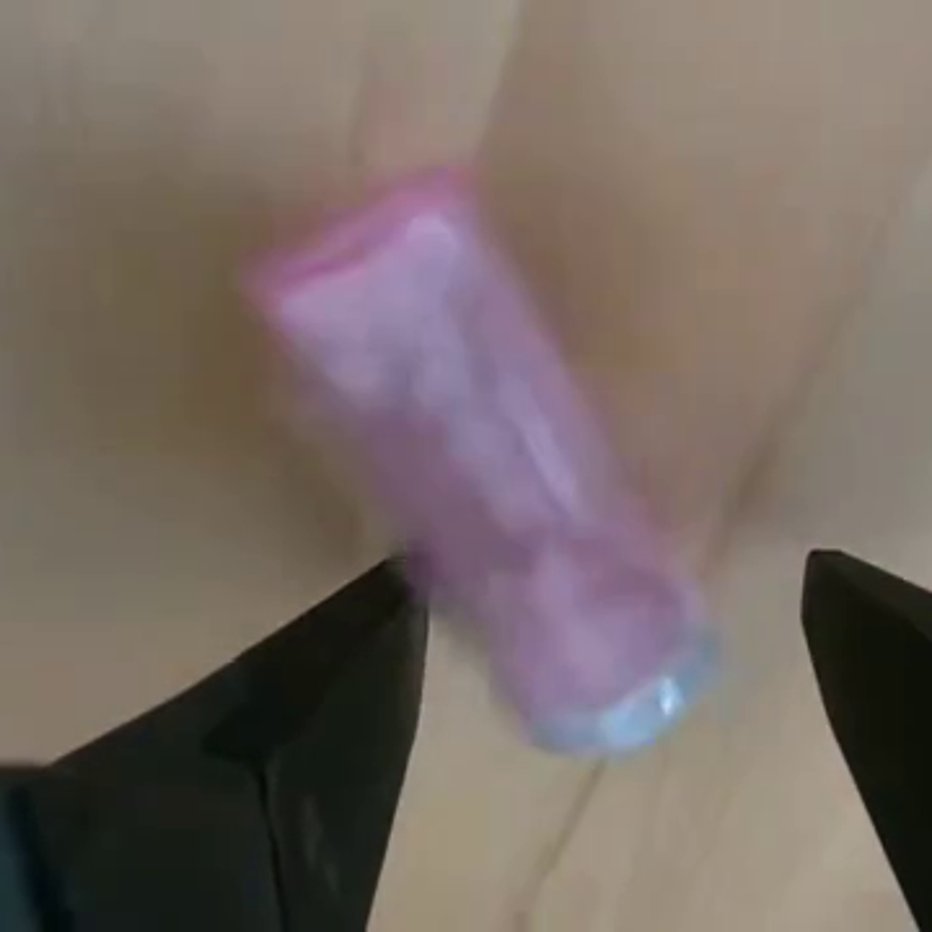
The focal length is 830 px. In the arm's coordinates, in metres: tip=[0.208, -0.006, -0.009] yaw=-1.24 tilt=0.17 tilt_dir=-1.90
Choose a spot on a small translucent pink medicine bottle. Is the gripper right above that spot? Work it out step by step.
Small translucent pink medicine bottle: at (482, 555)
Spot straight below the gripper: (598, 570)
Error right in the picture ≈ -0.017 m
Error up in the picture ≈ 0.012 m
Picture right, in the arm's axes = (cos(yaw), sin(yaw)) = (cos(-1.24), sin(-1.24)) = (0.325, -0.946)
Picture up, in the arm's axes = (-sin(yaw), cos(yaw)) = (0.946, 0.325)
Move = error right · picture right + error up · picture up = -0.017 · (0.325, -0.946) + 0.012 · (0.946, 0.325) = (0.006, 0.020) m
Target = tip + move = (0.208, -0.006) + (0.006, 0.020) = (0.214, 0.014) m
Length of the move = √(0.006² + 0.020²) = 0.021 m
Lined up (within 0.02 m)? 0.021 ≥ 0.02, so no
